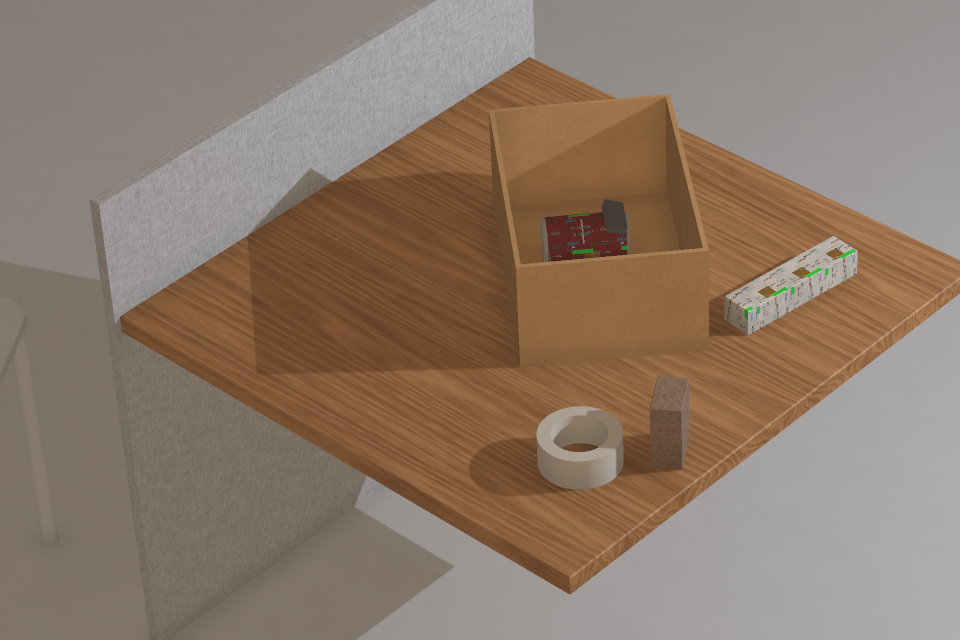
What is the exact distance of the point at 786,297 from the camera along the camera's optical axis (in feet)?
15.381

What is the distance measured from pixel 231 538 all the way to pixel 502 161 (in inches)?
32.16

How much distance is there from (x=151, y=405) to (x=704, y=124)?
64.22 inches

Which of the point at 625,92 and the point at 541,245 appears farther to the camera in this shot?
the point at 625,92

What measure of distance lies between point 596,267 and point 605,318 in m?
0.088

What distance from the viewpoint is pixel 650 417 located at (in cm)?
440.6

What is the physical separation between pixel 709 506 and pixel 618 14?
4.739ft

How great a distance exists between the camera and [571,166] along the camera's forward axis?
16.068ft

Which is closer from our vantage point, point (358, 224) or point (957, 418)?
point (358, 224)

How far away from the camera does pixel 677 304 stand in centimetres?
459.5

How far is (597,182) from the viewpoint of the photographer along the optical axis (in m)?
4.919

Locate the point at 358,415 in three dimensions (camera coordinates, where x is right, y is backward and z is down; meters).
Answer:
(-0.163, -4.568, 0.128)

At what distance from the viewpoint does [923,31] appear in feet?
20.984

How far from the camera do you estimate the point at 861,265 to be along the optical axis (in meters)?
4.787

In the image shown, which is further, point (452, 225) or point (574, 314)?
point (452, 225)

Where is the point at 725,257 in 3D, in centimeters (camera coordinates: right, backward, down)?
(34.8, -481.5, -8.9)

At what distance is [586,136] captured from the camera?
4868 millimetres
